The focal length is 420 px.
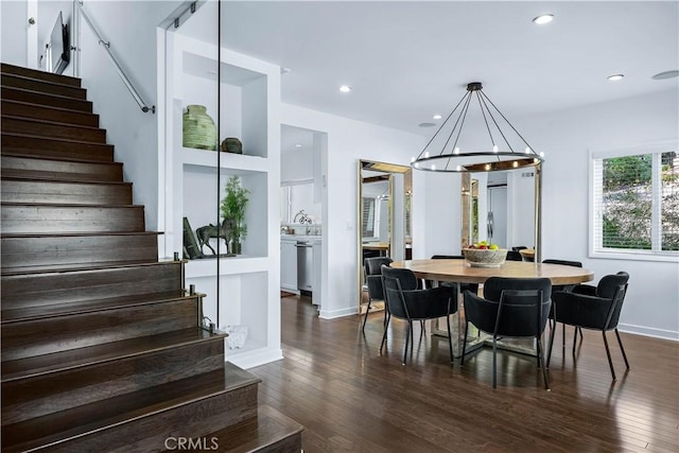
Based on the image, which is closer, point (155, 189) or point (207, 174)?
point (155, 189)

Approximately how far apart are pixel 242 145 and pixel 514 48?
2.44 m

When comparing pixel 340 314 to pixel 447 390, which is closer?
pixel 447 390

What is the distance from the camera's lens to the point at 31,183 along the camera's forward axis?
2.63 metres

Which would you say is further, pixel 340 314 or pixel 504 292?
pixel 340 314

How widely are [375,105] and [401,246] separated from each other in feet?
7.30

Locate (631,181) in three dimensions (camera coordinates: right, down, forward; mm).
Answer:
(3319, -506, 4777)

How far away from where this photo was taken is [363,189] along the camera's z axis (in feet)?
19.2

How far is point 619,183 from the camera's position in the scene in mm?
4863

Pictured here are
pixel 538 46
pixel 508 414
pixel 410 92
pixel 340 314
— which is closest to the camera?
pixel 508 414

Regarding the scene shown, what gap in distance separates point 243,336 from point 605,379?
9.42 ft

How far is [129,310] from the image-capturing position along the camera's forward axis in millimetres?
2213

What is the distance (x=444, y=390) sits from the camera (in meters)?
2.97

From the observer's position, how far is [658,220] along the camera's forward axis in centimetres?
459

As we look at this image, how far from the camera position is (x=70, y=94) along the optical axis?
3.97 m

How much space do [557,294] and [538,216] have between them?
7.03ft

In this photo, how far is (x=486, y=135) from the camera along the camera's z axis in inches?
233

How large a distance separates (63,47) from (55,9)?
3.57 feet

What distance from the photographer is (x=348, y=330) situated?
185 inches

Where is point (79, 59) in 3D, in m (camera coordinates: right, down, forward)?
(-2.73, -1.75, 4.41)

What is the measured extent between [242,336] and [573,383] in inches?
103

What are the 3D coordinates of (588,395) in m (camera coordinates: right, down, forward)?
(1.71, 1.16, 2.90)

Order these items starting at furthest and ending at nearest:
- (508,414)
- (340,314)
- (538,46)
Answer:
(340,314)
(538,46)
(508,414)
